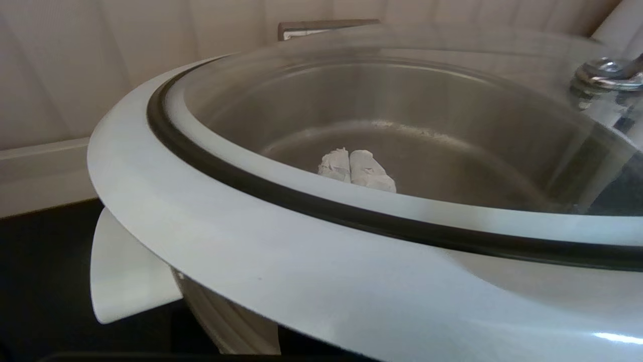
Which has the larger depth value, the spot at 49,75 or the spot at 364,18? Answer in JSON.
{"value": "spot at 364,18"}
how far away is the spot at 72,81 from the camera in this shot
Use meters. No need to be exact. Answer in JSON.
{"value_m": 0.31}
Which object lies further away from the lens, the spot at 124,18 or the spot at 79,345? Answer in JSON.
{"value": "spot at 124,18"}
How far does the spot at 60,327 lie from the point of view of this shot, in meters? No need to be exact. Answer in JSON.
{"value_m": 0.23}
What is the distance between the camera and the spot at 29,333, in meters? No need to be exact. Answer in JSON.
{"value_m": 0.23}
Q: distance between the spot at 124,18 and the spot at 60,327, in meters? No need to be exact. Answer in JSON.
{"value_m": 0.26}
